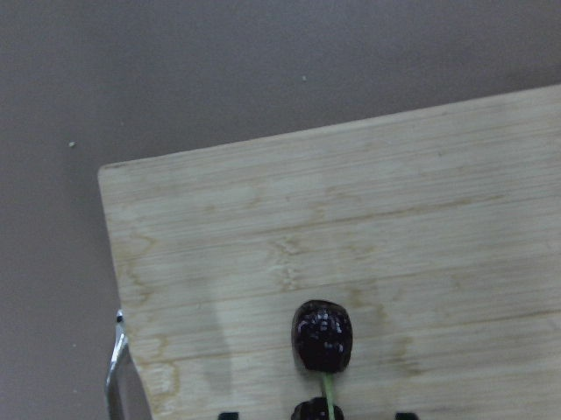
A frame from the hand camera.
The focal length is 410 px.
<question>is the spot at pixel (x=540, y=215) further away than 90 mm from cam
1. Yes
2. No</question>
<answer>1</answer>
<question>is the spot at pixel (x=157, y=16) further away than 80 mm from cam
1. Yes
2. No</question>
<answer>1</answer>
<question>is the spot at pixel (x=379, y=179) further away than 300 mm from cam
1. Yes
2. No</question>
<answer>2</answer>
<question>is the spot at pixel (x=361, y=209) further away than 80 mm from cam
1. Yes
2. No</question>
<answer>1</answer>
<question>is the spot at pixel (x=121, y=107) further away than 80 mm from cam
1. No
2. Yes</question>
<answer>2</answer>
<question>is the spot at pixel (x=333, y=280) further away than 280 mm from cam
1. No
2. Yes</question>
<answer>1</answer>
